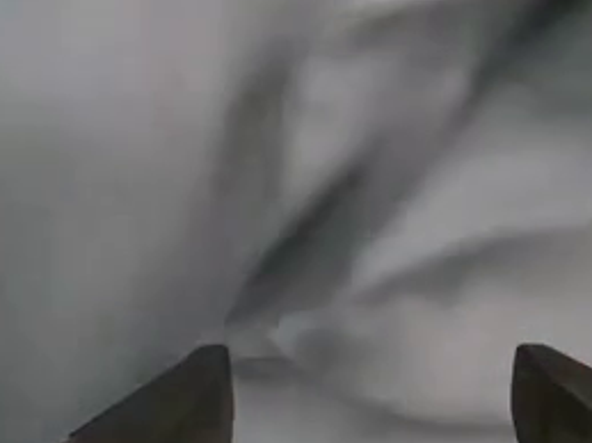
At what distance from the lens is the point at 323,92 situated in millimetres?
137

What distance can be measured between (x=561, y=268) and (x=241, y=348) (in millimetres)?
82

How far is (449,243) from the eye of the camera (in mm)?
148

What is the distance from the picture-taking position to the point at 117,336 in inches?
4.36

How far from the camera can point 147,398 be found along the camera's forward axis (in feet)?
0.280

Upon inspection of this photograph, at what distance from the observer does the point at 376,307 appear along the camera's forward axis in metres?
0.137

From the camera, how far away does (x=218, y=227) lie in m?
0.124

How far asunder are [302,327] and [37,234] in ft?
0.157

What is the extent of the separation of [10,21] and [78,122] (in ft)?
0.058

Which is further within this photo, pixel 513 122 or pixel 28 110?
pixel 513 122

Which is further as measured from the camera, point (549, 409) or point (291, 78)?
point (291, 78)

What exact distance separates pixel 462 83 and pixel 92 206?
8.5 centimetres

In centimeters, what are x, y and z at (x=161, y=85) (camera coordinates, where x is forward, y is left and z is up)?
(12.1, 2.2, 2.2)

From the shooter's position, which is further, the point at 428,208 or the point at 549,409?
the point at 428,208

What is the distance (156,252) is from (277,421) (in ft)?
0.120

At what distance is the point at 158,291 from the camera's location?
0.380ft

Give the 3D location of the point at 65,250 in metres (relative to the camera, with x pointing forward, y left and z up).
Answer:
(0.108, 0.034, -0.004)

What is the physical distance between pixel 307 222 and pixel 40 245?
0.156 feet

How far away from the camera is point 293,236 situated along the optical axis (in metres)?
0.132

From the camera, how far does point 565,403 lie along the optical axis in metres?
0.086

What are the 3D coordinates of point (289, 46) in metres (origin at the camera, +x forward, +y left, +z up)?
(0.142, 0.001, 0.033)
